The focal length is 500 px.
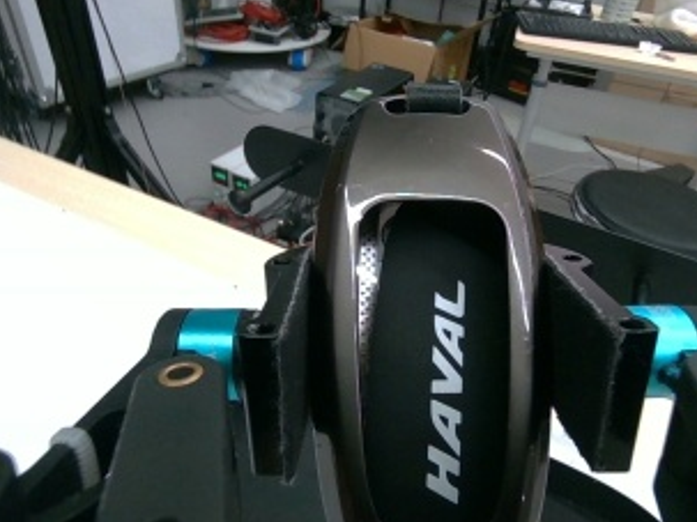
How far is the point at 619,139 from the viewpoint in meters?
1.61

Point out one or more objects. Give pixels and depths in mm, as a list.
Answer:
- glossy dark key fob (426, 325): 76 mm
- round stool (659, 217): 920 mm

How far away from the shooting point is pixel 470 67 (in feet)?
8.78

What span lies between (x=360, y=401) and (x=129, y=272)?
0.39 meters

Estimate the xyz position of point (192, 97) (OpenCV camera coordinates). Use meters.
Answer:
(-0.699, -0.733, 2.277)

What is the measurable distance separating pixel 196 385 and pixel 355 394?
0.077ft

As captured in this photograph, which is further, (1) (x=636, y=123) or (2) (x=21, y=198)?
(1) (x=636, y=123)

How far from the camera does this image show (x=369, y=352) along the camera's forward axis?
0.251ft

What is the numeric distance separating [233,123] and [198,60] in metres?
0.69

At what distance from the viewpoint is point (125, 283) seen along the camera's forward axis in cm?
40.6

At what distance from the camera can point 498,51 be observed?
2491mm

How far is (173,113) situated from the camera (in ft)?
7.00

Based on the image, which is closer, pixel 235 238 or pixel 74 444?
pixel 74 444

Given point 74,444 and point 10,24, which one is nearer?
point 74,444

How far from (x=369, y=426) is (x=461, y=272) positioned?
0.03 m

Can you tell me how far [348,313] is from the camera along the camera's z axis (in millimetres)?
75

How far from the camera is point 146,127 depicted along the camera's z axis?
6.601 feet

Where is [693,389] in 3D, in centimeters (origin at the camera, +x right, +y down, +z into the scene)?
(4.2, 1.6, 5.8)
